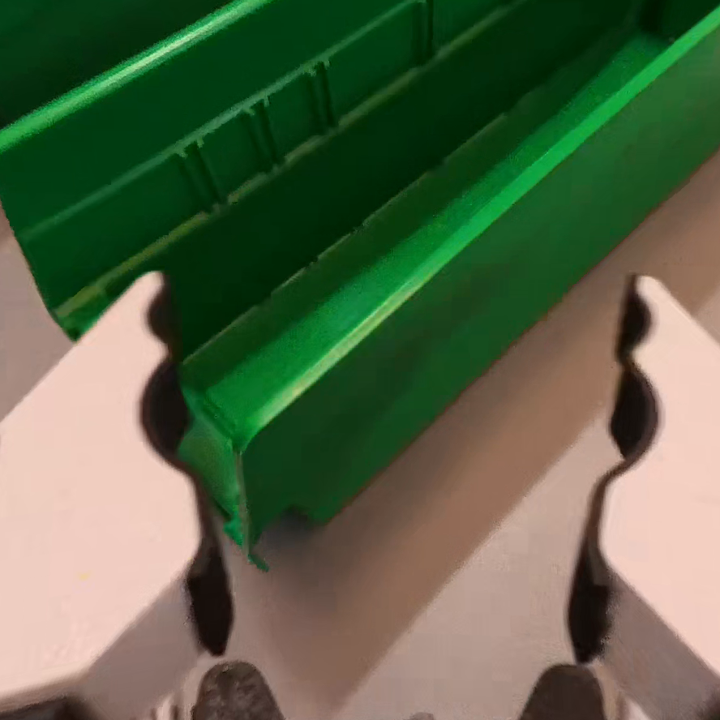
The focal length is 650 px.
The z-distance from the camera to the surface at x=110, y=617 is 7 centimeters.
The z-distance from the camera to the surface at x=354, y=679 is 19 centimeters.
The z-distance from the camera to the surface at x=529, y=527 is 20 centimeters.
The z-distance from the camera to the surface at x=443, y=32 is 22 centimeters.
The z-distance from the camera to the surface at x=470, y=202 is 26 centimeters.
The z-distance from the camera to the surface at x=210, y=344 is 24 centimeters.
